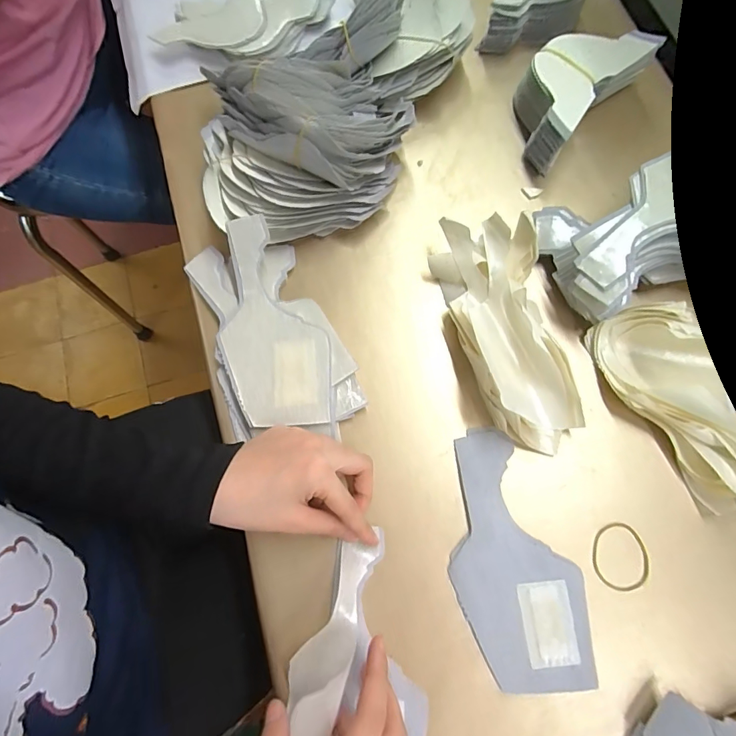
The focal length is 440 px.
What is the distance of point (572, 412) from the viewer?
1.128 feet

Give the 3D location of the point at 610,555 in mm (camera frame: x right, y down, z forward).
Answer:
(184, 142, 331)

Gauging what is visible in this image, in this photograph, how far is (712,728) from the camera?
0.911 ft

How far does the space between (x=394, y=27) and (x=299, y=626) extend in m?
0.51

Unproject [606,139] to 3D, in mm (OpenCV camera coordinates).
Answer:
(239, -228, 438)

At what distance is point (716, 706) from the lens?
0.30m

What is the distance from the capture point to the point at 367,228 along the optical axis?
0.41 metres

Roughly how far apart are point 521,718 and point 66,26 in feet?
2.76

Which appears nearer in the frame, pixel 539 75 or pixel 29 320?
pixel 539 75

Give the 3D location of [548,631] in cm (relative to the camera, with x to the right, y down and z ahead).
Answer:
(12.9, 18.9, 31.3)

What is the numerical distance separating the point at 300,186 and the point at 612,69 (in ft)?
0.99

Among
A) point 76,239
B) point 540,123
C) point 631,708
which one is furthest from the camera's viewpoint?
point 76,239

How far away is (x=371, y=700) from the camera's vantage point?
25.4 cm

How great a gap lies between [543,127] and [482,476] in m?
0.31

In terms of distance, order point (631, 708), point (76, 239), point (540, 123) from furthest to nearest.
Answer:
point (76, 239) → point (540, 123) → point (631, 708)

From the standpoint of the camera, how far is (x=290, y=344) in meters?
0.37

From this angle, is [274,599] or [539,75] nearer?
[274,599]

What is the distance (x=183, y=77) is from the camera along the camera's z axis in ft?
1.51

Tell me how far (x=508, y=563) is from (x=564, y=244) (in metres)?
0.27

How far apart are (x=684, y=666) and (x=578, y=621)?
0.08 metres

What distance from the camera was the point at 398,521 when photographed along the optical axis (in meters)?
0.35

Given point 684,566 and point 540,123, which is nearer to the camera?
point 684,566

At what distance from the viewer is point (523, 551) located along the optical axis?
330 millimetres
